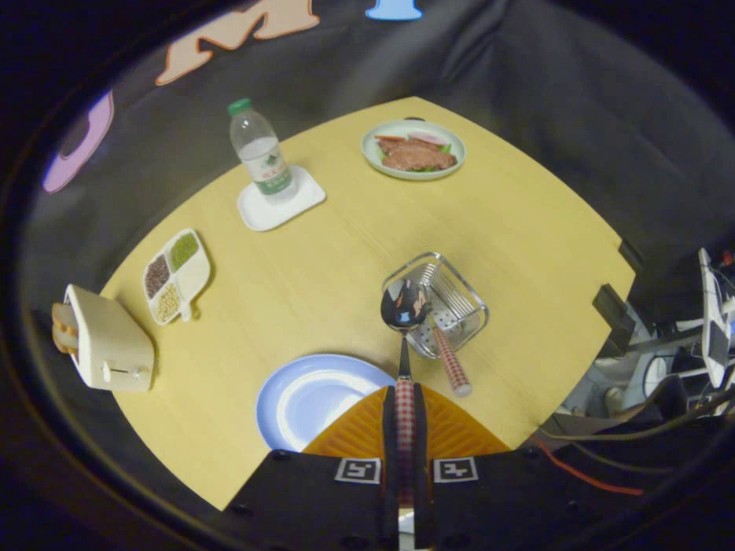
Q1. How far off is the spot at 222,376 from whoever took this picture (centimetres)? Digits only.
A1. 30.6

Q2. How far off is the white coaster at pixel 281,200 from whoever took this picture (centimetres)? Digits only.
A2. 41.4

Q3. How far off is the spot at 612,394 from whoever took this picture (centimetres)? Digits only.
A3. 59.7

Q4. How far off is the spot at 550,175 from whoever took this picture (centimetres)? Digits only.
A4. 44.5

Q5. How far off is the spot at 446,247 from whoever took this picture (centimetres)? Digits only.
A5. 37.4

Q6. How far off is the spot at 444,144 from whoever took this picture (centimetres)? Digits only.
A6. 45.5

